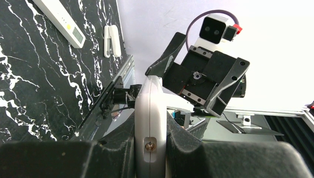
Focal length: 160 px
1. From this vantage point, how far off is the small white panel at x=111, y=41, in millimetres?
Approximately 544mm
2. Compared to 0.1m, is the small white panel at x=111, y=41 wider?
No
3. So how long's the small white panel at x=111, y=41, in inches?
Approximately 3.7in
